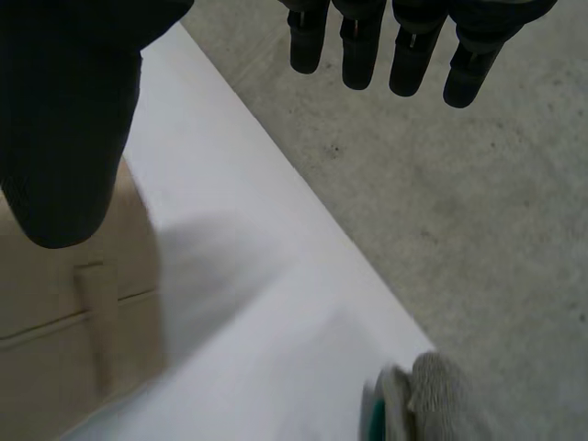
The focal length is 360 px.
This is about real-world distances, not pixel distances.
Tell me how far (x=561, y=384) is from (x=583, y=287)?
16.4 centimetres

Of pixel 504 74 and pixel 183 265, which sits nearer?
pixel 183 265

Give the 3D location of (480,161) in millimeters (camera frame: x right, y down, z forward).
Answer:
(284, -84, 538)

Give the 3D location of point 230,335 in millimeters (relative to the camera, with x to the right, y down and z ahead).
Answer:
(-45, 87, 267)

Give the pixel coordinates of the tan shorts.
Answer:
[64, 303]

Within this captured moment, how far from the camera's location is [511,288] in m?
0.559

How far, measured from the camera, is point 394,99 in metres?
0.561

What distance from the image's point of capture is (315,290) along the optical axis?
0.411 metres

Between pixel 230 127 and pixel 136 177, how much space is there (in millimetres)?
249

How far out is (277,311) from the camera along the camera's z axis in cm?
32.9

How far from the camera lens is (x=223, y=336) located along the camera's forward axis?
10.30 inches

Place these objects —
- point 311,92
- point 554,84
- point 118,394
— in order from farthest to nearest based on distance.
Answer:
1. point 311,92
2. point 554,84
3. point 118,394

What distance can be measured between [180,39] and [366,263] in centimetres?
48.9

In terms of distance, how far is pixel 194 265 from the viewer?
0.284 metres

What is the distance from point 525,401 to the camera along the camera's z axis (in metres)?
0.585

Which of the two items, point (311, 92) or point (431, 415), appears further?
point (311, 92)

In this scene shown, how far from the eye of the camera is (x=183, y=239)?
29.3 centimetres

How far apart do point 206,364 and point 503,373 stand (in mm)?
560
